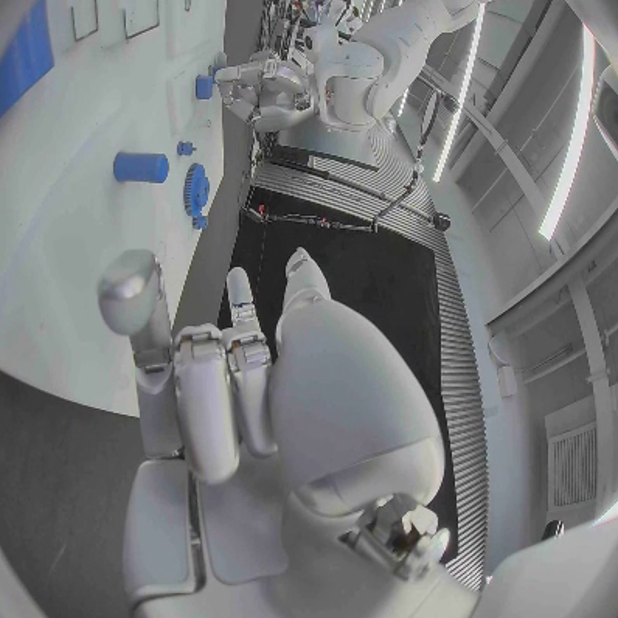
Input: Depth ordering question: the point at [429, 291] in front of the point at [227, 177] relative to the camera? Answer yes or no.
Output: no
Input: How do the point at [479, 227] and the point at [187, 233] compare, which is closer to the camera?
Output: point at [187, 233]
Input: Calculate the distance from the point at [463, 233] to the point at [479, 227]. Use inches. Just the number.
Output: 19.5
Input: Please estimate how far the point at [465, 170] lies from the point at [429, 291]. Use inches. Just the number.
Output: 81.9
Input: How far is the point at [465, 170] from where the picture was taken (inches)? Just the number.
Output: 81.3
